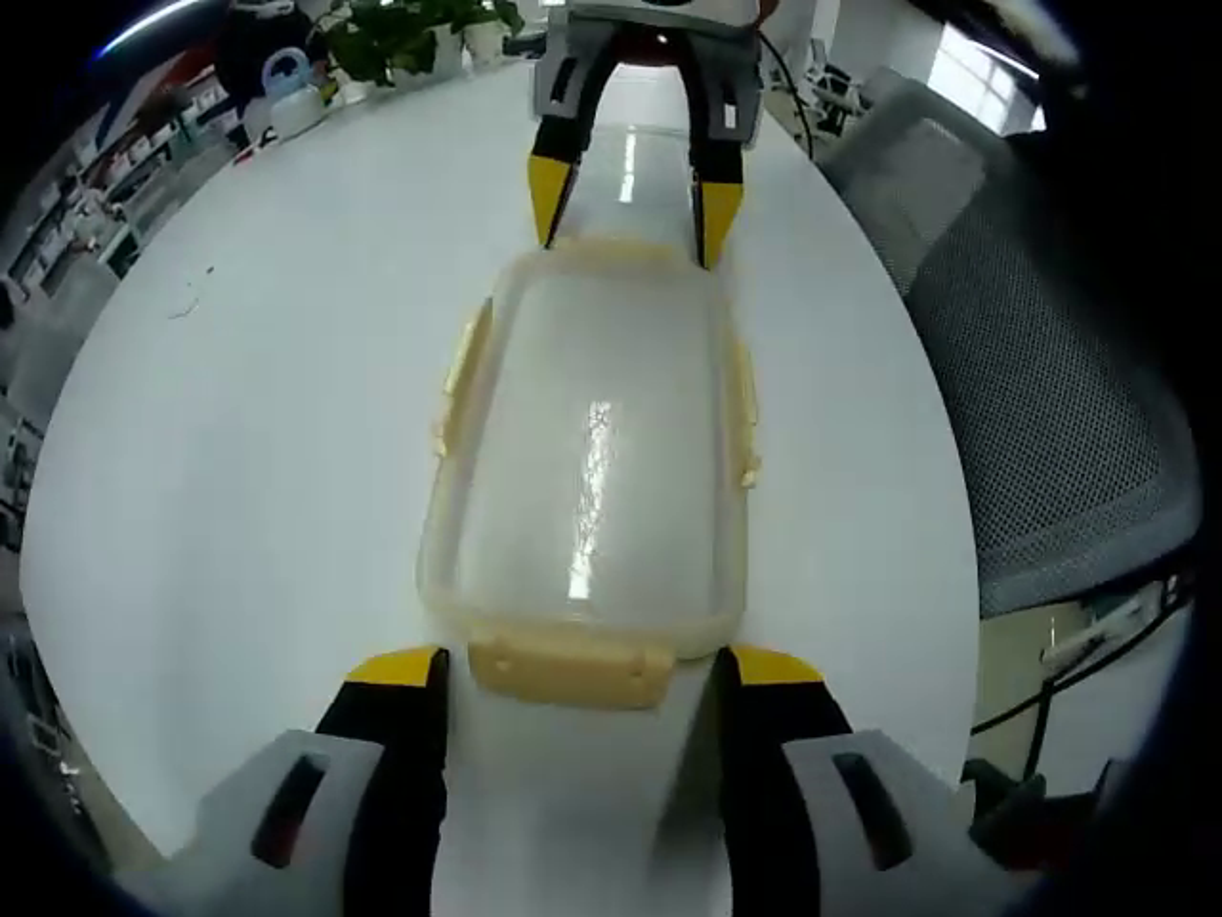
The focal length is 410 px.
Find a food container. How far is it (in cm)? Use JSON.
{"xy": [583, 545], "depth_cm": 13.4}
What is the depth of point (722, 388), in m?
0.160
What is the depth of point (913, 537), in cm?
13.5
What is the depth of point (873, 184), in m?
0.252
